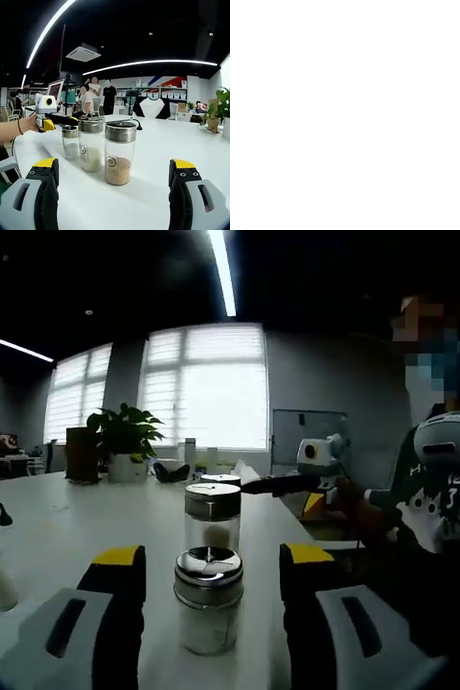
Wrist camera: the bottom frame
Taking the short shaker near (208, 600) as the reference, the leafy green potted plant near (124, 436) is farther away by 0.71 m.
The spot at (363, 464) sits 2.12 m from the camera.
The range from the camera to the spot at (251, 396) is 2.35 m.
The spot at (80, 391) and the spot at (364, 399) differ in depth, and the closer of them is the spot at (364, 399).
